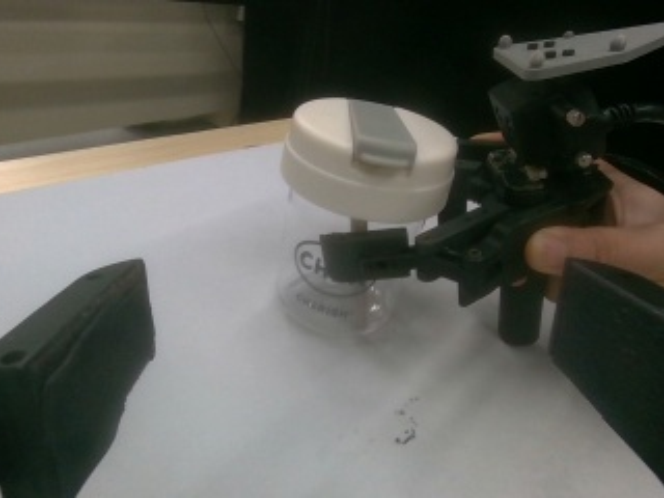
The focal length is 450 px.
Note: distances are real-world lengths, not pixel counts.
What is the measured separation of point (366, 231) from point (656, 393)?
5.37 inches

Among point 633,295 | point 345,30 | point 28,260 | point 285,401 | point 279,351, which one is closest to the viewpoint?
point 633,295

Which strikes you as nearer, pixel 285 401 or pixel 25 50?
pixel 285 401

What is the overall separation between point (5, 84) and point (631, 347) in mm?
1574

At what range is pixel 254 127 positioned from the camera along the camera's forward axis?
0.575m

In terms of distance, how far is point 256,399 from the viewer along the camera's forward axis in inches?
8.33

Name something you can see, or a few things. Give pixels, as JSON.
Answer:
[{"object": "clear jar", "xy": [314, 291]}]

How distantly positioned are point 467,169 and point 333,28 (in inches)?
43.92

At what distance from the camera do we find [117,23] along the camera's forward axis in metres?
1.361

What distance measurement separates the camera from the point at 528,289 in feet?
0.780

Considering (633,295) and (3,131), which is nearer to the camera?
(633,295)

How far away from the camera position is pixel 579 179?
0.657 ft

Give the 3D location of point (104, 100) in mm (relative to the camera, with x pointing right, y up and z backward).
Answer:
(-760, 496, -1459)

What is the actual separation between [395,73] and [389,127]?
3.050ft

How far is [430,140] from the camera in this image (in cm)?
20.7

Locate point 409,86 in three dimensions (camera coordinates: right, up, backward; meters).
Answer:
(0.174, 0.367, -1.024)

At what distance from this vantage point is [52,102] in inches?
52.73

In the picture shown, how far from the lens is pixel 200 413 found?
19.9 cm
